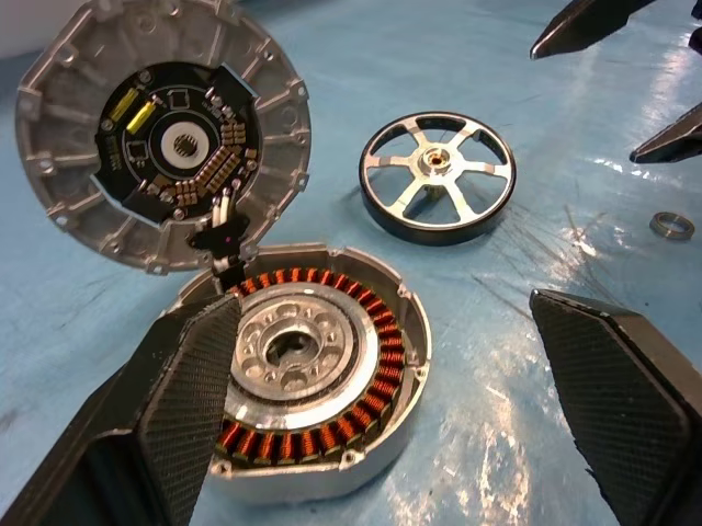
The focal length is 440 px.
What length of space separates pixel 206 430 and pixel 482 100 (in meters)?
0.346

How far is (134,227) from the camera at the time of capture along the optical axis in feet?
0.487

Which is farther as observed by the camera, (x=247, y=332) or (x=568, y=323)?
(x=247, y=332)

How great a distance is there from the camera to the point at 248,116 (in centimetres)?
15.6

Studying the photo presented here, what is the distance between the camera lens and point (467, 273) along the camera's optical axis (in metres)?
0.211

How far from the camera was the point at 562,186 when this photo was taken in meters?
0.261

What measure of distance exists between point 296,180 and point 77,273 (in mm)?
128

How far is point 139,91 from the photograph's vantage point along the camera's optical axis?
133 millimetres

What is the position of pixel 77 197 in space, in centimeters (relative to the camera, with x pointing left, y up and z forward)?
(8.6, 2.2, 13.5)

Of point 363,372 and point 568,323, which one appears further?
point 363,372

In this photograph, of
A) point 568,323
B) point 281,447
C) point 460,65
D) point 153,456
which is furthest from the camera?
point 460,65

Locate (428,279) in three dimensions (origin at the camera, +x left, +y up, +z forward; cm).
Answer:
(-3.7, -0.6, 20.8)

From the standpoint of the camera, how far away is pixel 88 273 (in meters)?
0.213

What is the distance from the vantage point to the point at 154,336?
78 millimetres

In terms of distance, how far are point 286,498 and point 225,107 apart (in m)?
0.128

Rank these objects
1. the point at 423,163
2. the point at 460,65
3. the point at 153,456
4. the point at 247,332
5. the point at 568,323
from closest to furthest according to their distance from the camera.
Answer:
the point at 153,456, the point at 568,323, the point at 247,332, the point at 423,163, the point at 460,65

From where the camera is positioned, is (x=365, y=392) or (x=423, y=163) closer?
(x=365, y=392)

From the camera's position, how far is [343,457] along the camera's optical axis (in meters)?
0.124

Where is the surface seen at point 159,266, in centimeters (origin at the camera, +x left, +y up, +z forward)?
(6.9, 0.0, 15.6)

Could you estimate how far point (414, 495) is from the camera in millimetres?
141

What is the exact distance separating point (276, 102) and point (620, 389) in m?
0.135

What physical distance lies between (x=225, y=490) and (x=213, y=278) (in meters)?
0.076

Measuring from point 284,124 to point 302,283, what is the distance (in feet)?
0.198
